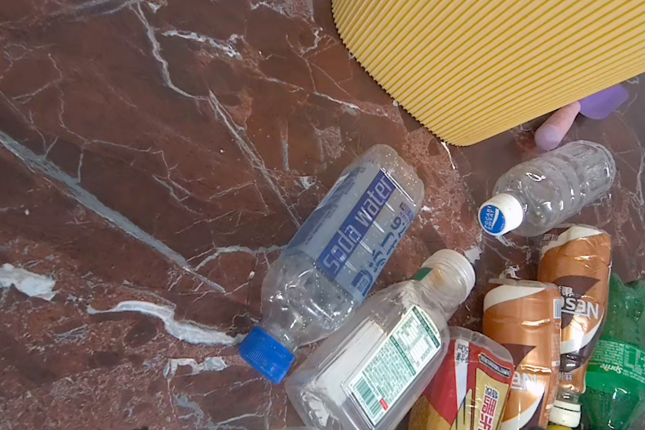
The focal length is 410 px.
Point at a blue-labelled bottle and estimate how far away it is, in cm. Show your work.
Position in the image: (327, 267)
Opposite edges: (254, 367), (407, 163)
Size in the image = sqrt((407 - 254)**2 + (367 - 163)**2) = 255 px
Actual size ~ 15.9 cm
Depth = focal length * actual size / size in the image = 410 * 15.9 / 255 = 25.6 cm
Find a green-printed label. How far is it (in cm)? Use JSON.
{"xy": [620, 358], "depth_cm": 36.4}
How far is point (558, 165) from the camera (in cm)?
37.1
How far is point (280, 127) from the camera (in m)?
0.313
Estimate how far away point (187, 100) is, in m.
0.284
